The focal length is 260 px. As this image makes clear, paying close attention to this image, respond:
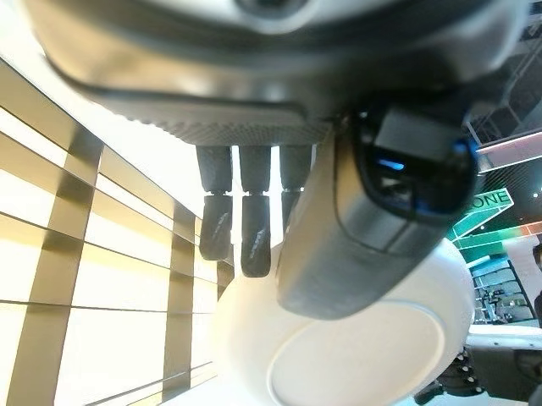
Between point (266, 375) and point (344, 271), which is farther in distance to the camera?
point (266, 375)

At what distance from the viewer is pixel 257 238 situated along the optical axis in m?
0.12

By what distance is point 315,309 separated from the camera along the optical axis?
98 millimetres

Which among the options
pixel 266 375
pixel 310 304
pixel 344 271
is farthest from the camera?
pixel 266 375

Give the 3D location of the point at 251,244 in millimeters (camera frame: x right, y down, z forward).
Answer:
(-14, 13, 116)

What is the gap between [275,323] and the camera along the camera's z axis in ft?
0.46

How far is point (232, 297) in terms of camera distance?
0.474ft

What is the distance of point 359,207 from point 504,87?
0.04 m

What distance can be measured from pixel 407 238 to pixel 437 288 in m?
0.12

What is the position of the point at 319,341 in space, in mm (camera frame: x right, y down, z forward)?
(21, 74, 151)

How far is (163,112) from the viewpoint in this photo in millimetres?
64

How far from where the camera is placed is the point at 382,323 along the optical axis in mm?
155

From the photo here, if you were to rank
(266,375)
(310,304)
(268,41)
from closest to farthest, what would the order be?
(268,41), (310,304), (266,375)

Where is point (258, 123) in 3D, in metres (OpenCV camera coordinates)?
(-0.007, -0.025, 0.070)

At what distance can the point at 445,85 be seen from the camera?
0.163ft

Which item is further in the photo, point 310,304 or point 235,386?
point 235,386

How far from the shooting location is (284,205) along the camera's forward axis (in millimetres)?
109

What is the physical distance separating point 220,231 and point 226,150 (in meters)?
0.03

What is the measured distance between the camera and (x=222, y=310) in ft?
0.49

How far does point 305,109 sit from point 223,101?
0.064 feet

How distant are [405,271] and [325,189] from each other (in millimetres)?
29
